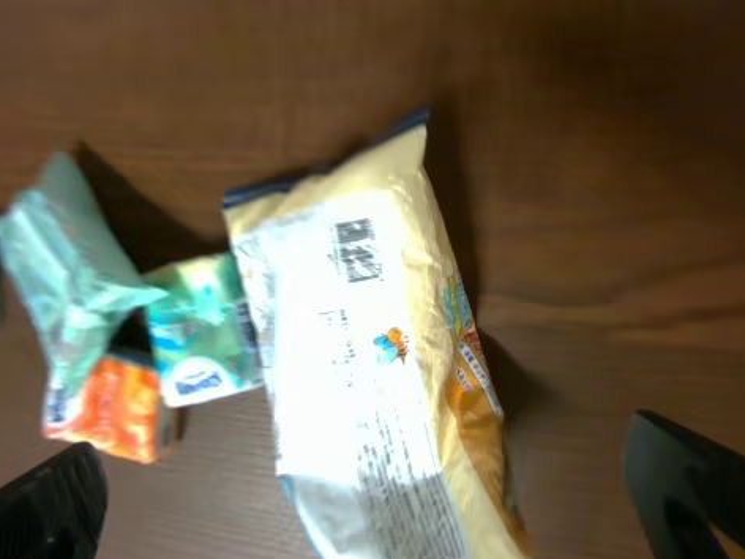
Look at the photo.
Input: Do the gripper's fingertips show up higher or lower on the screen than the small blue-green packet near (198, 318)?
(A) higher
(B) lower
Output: (B)
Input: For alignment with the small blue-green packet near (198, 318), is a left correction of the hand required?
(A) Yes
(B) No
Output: (A)
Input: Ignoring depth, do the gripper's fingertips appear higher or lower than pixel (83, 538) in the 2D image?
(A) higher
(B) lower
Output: (A)
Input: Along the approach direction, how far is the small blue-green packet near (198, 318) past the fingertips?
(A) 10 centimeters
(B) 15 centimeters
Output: (B)
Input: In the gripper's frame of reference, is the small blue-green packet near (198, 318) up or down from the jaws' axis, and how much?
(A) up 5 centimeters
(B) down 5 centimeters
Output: (B)
